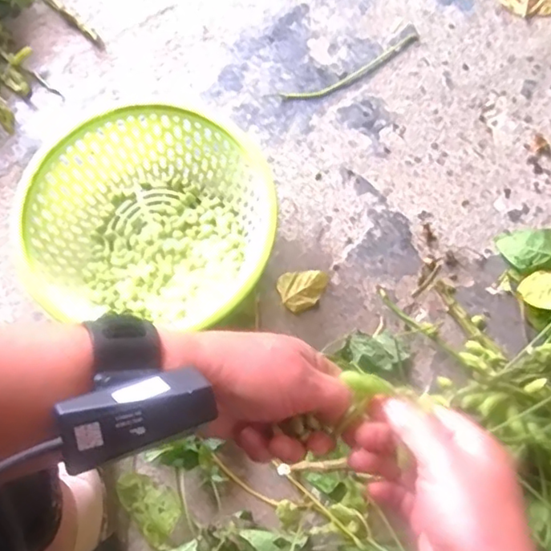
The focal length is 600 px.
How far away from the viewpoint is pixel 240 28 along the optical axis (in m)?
0.822

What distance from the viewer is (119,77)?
0.815 m

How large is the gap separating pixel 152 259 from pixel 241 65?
298 millimetres

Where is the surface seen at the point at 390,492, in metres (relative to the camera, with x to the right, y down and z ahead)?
(0.072, 0.136, 0.378)

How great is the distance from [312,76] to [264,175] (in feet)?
0.695

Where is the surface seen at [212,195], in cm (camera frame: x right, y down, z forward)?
(-7.8, -10.0, 75.1)

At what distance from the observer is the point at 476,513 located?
0.993 ft

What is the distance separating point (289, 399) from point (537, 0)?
0.740 meters

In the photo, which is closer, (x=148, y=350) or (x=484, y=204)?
(x=148, y=350)

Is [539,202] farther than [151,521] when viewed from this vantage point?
Yes

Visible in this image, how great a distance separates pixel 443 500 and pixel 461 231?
47.9cm

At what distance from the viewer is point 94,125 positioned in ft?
2.251

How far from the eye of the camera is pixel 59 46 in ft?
2.707

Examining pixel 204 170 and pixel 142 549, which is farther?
pixel 204 170

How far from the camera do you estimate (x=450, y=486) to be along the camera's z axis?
314 millimetres

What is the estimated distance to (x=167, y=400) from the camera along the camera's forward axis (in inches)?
10.91

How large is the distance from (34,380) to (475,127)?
26.14 inches

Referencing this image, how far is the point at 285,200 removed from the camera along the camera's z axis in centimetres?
75.6

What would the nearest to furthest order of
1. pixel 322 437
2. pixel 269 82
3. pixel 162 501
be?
1. pixel 322 437
2. pixel 162 501
3. pixel 269 82

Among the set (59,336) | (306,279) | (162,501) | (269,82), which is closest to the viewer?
(59,336)

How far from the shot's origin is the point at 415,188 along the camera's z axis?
0.757 metres

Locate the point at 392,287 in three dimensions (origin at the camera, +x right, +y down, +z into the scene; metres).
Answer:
(0.140, 0.014, 0.720)

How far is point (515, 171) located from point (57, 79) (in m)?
0.614
